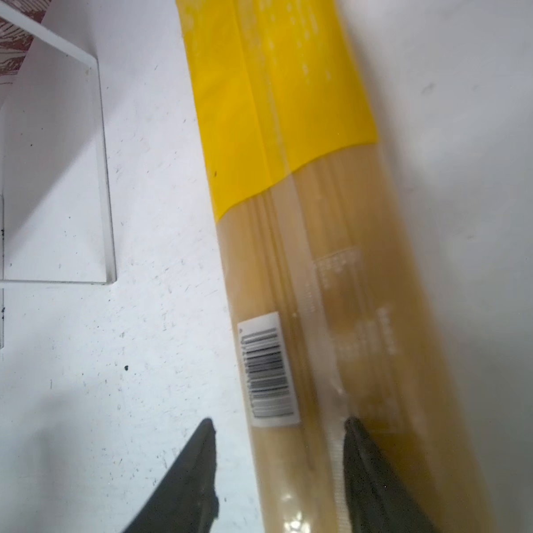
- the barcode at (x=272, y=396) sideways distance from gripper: 0.2 centimetres left
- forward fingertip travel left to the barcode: 1.8 centimetres
